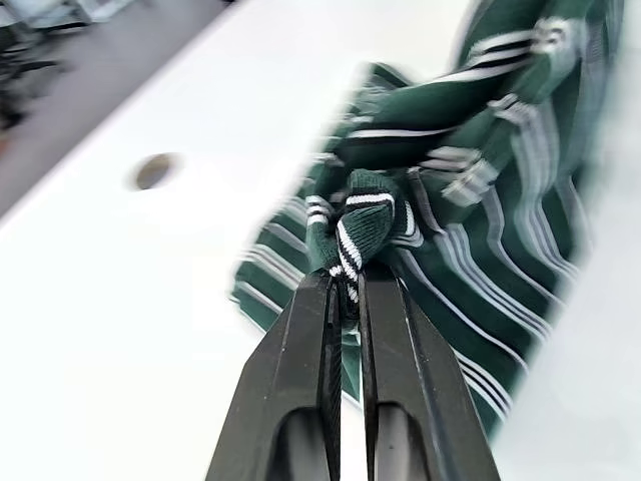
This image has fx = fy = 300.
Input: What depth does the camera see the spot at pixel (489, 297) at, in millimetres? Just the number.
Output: 138
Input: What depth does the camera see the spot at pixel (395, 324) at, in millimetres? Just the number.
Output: 66
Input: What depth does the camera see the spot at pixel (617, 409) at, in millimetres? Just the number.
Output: 135
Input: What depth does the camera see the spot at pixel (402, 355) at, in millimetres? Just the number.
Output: 60
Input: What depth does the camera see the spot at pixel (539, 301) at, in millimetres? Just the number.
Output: 145
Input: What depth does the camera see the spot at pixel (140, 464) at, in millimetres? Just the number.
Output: 176
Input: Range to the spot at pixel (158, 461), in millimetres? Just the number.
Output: 175
